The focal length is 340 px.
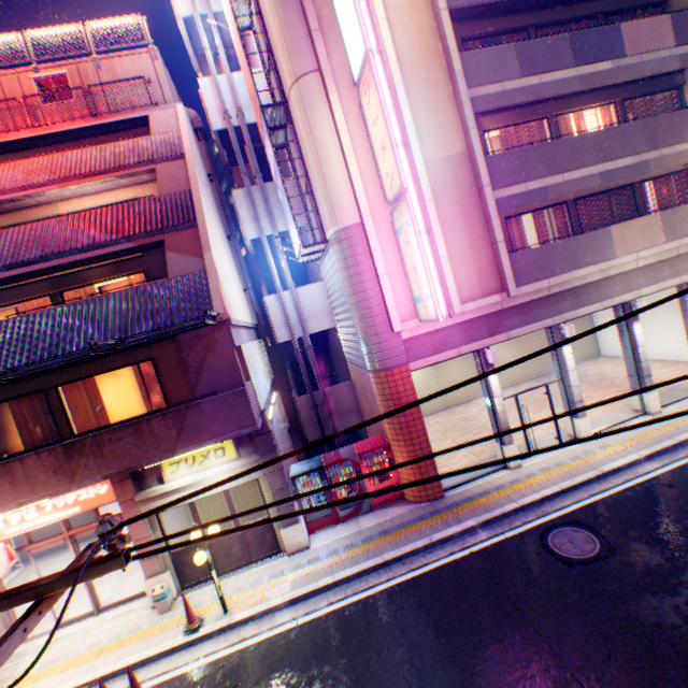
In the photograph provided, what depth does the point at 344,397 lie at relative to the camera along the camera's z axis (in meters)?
15.6

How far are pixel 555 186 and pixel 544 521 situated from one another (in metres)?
10.2

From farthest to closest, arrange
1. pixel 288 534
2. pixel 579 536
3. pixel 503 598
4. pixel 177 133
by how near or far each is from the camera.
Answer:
pixel 177 133
pixel 288 534
pixel 579 536
pixel 503 598

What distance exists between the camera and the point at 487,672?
6055 millimetres

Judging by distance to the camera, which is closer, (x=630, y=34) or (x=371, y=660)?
(x=371, y=660)

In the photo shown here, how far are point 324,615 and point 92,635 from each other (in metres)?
6.71

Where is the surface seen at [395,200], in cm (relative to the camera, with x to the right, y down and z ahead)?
(143, -403, 966)

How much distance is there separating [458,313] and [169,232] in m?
9.39

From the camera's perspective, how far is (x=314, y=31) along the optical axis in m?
9.65

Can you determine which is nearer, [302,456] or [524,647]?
[524,647]

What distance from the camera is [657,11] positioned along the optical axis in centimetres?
1359

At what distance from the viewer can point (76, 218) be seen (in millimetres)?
11039

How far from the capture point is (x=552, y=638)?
20.7ft

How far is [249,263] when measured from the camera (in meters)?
24.3

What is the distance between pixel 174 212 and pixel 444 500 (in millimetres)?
12641

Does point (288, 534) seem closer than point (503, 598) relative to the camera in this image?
No

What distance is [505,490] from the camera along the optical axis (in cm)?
1051

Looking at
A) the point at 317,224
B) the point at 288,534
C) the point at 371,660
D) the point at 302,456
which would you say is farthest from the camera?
the point at 302,456

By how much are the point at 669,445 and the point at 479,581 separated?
7595 mm

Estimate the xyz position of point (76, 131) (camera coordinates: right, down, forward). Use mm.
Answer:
(-10744, -8539, 13836)

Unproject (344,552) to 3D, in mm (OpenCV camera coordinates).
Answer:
(15, 5962, 9859)

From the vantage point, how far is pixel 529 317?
37.5ft

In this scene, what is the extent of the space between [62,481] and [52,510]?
1.80 metres
